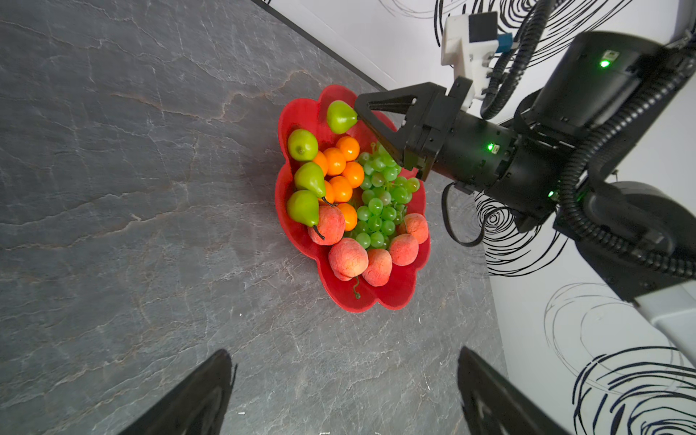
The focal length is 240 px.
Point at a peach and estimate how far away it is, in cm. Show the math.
Position in the image: (378, 272)
Edges: (373, 285), (383, 249)
Span in pixels = sqrt((383 - 373)^2 + (285 - 249)^2) = 37 px
Physical span ≈ 4.2 cm
Depth = focal length * physical span / span in pixels = 240 * 4.2 / 37 = 27.2 cm
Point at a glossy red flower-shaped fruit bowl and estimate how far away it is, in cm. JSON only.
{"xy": [303, 114], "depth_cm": 25.4}
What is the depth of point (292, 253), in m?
0.262
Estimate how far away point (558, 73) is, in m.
0.184
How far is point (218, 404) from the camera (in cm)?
8.5
